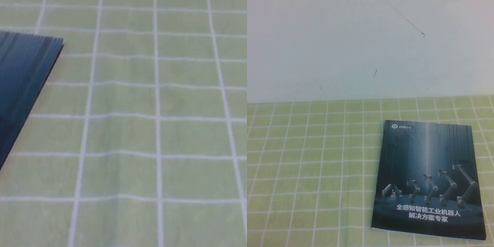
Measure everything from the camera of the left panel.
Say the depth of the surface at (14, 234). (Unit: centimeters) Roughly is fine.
32

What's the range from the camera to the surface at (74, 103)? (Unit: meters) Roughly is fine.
0.42

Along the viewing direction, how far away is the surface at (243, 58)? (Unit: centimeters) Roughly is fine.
48

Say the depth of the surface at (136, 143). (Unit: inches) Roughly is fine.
15

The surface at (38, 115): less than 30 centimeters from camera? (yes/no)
no

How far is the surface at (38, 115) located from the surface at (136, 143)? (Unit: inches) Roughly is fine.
3

